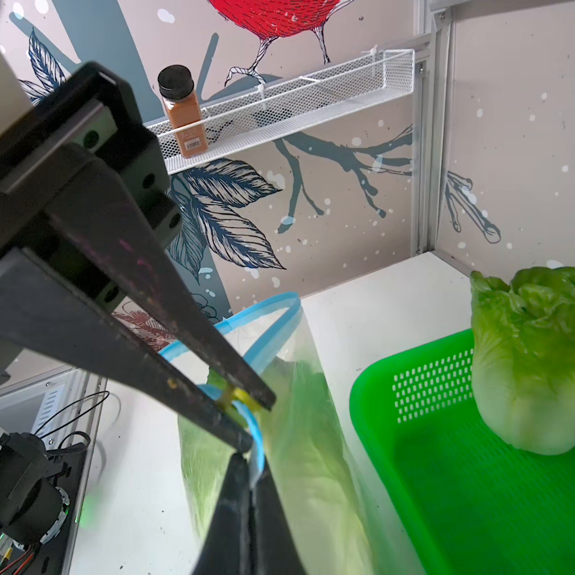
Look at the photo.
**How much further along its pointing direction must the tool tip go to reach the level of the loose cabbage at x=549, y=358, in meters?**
0.173m.

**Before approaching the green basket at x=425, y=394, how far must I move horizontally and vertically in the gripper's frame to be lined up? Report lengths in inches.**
Right: 8.6in and down: 7.9in.

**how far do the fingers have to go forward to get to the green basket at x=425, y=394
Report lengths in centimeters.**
23.8cm.

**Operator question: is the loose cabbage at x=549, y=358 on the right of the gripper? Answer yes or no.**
Yes.

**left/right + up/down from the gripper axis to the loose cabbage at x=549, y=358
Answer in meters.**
Right: 0.274m and down: 0.099m.

